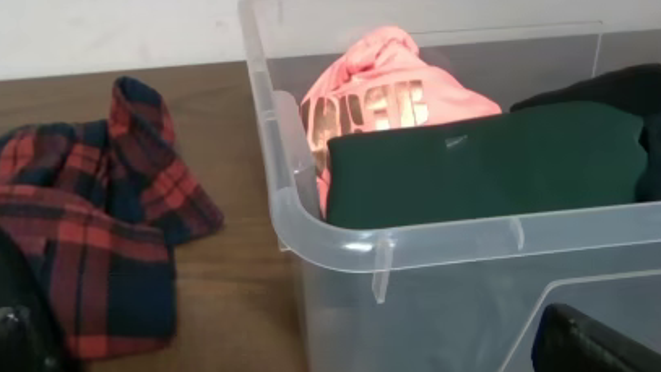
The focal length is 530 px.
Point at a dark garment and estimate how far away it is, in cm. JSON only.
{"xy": [540, 160], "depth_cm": 27.7}
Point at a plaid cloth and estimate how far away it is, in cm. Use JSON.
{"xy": [85, 187], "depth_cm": 33.6}
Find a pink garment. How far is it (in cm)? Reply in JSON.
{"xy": [377, 91], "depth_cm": 36.8}
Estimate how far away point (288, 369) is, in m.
0.278
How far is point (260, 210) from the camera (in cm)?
39.3
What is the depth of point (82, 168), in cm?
34.6
